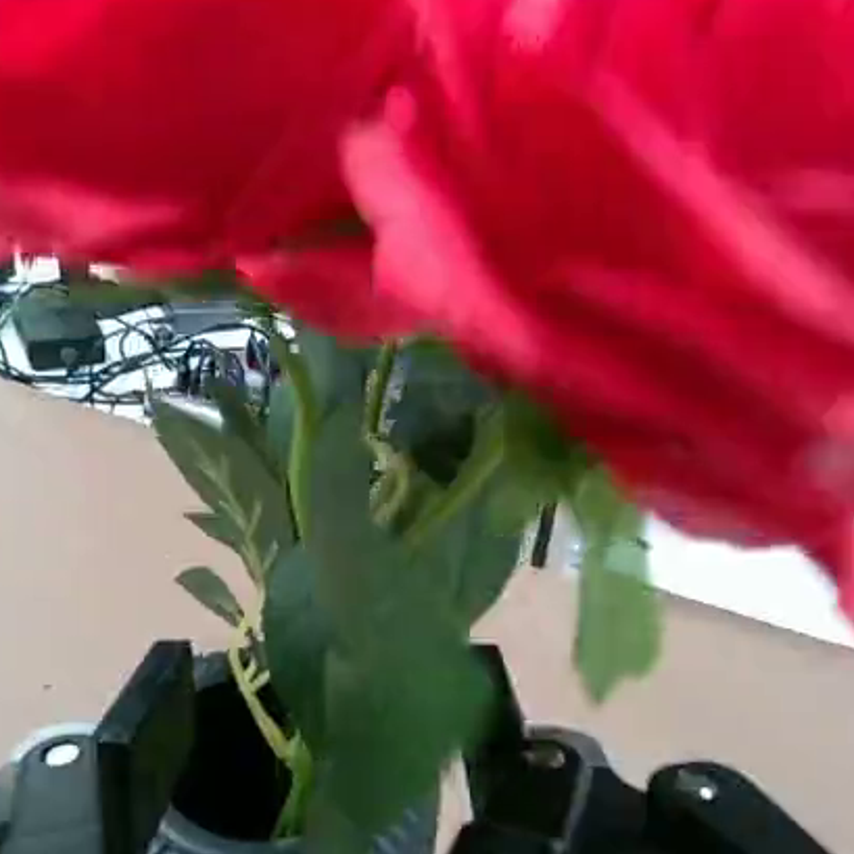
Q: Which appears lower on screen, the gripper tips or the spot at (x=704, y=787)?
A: the spot at (x=704, y=787)
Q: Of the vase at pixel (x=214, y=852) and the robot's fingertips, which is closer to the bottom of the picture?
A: the vase at pixel (x=214, y=852)
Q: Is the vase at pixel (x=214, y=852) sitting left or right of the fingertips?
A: left
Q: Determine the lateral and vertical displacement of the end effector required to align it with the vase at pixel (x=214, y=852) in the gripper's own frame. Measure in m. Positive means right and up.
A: [-0.033, -0.067]
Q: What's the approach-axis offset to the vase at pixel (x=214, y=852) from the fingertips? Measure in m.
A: 0.041
